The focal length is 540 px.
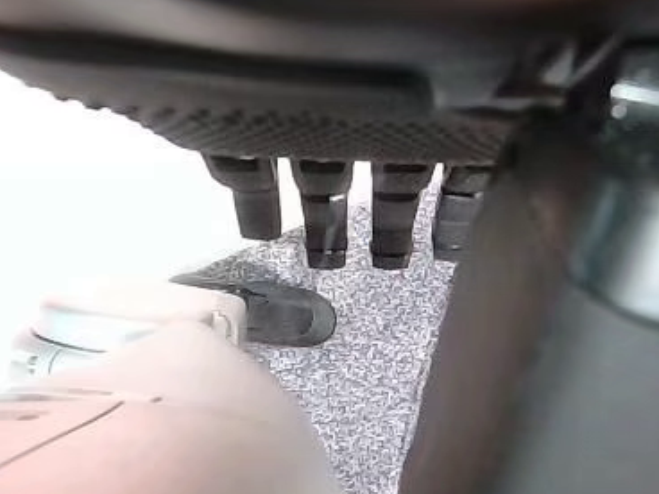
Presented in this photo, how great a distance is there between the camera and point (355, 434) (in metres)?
0.588

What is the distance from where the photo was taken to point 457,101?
2.38 inches

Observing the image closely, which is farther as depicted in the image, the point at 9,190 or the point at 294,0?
the point at 9,190

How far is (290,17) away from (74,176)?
2.001ft

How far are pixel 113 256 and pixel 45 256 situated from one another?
0.068 metres

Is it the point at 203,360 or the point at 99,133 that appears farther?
the point at 99,133

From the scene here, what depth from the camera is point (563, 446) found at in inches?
2.13

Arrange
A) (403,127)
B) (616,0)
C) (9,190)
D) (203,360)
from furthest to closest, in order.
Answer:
(9,190)
(203,360)
(403,127)
(616,0)

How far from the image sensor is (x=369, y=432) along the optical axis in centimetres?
58.8

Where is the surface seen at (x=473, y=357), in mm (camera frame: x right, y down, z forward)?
(17, 13, 63)

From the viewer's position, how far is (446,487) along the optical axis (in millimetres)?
65

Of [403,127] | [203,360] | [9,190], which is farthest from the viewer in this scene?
[9,190]

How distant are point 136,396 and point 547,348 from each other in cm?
13.0

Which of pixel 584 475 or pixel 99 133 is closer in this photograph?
pixel 584 475

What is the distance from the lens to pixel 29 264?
0.587 m

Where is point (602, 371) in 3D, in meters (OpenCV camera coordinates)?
(0.027, 0.012, 0.051)

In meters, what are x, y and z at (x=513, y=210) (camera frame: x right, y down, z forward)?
(0.020, -0.004, 0.060)

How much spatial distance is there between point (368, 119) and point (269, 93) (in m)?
0.012

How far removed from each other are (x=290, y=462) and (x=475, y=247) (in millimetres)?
98

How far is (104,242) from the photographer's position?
595 mm

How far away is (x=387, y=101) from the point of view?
0.204 ft

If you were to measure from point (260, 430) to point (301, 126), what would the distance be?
9.9 centimetres

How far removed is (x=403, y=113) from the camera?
6.5cm
